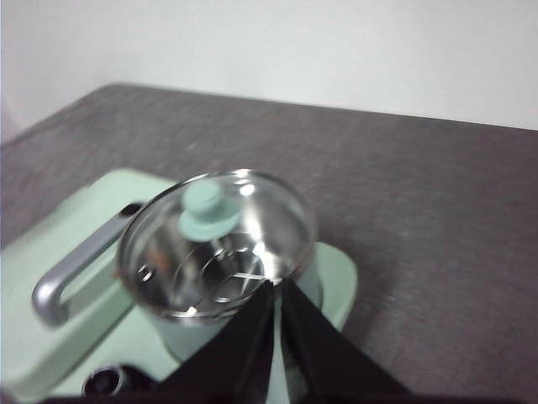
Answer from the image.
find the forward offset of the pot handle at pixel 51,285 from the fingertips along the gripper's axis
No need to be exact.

161 millimeters

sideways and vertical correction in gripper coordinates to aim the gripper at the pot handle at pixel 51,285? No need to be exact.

left 183 millimeters; down 105 millimeters

